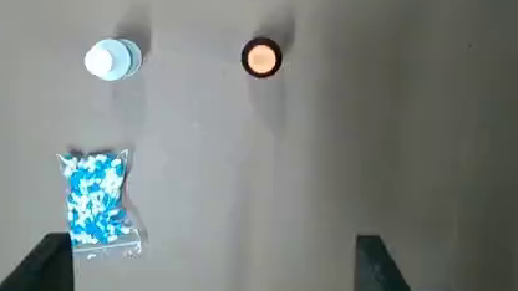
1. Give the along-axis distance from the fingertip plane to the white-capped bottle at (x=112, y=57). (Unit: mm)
359 millimetres
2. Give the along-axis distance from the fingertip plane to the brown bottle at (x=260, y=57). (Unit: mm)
349 millimetres
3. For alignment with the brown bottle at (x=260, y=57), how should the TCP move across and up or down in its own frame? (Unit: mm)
21 millimetres right and 36 millimetres up
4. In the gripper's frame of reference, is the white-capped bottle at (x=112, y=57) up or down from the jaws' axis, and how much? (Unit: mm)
36 millimetres up
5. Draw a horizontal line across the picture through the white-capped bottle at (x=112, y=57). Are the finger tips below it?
yes
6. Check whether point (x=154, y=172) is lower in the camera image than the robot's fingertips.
no
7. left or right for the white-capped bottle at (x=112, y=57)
left
